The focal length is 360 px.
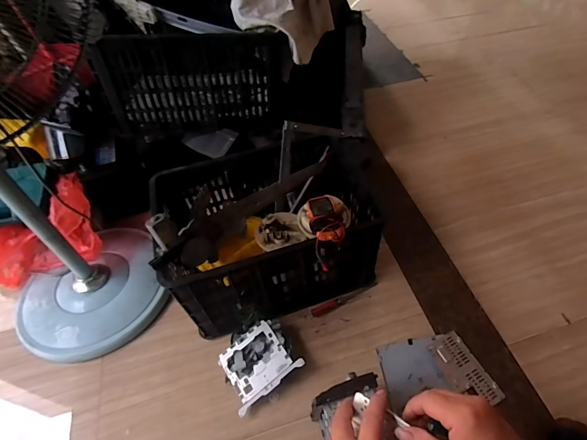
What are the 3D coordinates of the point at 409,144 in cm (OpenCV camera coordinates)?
(45.6, -29.7, 138.9)

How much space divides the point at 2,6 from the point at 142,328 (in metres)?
1.19

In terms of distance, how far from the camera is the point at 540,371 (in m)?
0.82

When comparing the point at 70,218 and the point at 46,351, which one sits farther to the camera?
the point at 70,218

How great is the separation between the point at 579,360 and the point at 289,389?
0.72m

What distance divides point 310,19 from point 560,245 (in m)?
1.04

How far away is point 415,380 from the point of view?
32.62 inches

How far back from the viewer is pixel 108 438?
825mm

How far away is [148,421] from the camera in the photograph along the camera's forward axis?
850 millimetres

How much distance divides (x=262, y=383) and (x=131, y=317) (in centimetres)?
40.7

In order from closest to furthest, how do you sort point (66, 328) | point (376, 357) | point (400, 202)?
point (376, 357) → point (66, 328) → point (400, 202)

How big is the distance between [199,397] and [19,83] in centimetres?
113.5

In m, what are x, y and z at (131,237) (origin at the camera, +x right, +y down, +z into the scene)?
(-0.515, 0.055, 1.221)

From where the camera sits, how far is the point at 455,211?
3.755ft

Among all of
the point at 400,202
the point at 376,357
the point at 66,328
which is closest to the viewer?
the point at 376,357

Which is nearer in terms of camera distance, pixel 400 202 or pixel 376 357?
pixel 376 357

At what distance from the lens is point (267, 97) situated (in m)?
1.08

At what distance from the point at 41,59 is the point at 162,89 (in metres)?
0.53

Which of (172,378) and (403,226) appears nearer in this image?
(172,378)

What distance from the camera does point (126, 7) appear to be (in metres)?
1.08

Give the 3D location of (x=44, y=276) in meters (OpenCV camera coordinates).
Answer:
(-0.695, 0.160, 1.093)

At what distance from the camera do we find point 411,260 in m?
1.05

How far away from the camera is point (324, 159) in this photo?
101.7cm
